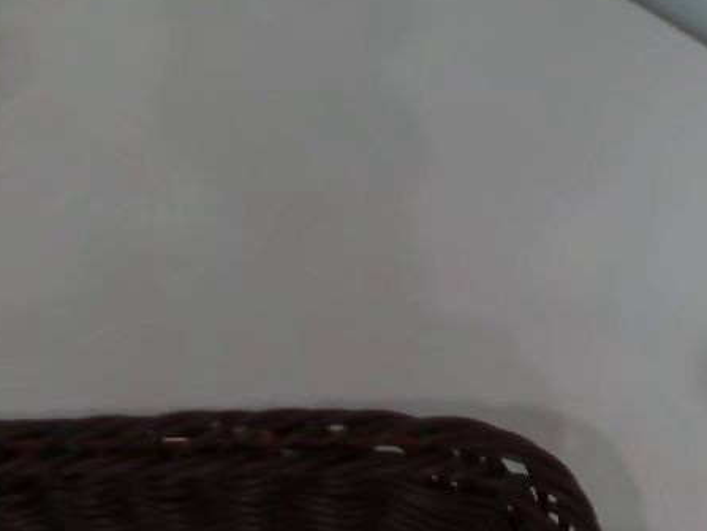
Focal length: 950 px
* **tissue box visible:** No.
* **farther from viewpoint the spot at (212, 362) vs the spot at (541, 71):** The spot at (541, 71).
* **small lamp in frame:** No.
* **white tabletop position in the image:** (312, 206)
